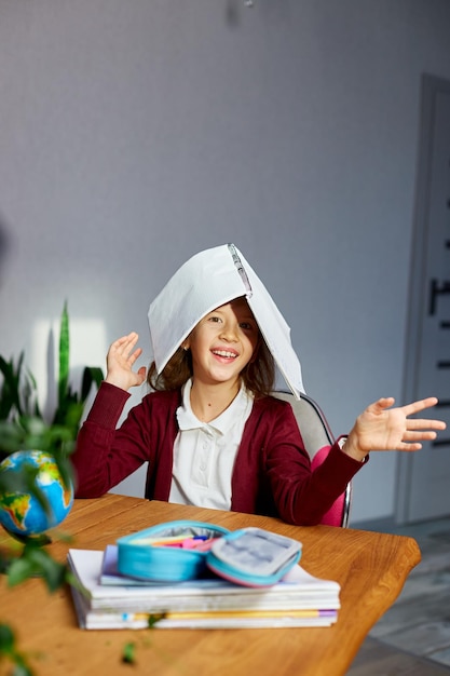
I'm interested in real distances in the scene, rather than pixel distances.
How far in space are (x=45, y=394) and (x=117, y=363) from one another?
58.6 inches

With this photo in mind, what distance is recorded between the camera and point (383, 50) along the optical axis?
427 centimetres

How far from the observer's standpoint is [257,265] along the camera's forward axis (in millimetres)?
3818

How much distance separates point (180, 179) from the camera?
3529 millimetres

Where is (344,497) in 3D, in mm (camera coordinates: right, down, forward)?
(241, 321, 1755)

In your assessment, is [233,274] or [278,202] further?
[278,202]

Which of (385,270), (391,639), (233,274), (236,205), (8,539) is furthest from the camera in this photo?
(385,270)

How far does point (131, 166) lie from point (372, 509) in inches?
86.2

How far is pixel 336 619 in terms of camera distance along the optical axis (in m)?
1.08

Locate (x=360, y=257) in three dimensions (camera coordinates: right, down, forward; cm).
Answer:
(67, -40, 429)

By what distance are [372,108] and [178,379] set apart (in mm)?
2641

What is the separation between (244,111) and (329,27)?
686 millimetres

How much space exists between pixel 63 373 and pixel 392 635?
150cm

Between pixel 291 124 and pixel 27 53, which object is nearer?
pixel 27 53

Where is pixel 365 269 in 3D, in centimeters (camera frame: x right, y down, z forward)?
(69, -34, 431)

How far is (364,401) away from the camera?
436 centimetres

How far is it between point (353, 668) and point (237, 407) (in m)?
1.27

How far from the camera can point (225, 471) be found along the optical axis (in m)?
1.88

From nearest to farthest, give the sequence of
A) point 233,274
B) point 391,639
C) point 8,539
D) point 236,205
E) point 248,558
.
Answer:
point 248,558 < point 8,539 < point 233,274 < point 391,639 < point 236,205

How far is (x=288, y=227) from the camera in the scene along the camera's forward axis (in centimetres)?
394

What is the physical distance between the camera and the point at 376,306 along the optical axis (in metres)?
4.38

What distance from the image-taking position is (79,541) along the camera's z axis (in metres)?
1.38

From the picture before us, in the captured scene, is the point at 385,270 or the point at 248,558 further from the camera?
the point at 385,270
